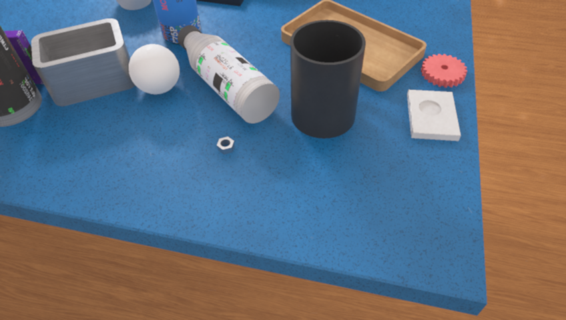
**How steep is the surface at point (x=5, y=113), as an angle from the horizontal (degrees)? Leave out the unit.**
90

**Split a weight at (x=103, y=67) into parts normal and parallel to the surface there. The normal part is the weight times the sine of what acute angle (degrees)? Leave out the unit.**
0

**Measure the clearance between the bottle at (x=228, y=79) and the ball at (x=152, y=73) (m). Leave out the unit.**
0.013

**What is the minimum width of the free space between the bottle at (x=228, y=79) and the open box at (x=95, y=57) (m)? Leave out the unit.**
0.062

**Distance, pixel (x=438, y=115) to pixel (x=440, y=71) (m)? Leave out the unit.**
0.076

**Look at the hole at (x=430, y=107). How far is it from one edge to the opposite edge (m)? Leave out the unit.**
0.025

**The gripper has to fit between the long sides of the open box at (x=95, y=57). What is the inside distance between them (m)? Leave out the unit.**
0.052

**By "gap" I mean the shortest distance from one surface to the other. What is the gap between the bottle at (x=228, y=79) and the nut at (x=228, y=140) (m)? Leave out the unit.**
0.026

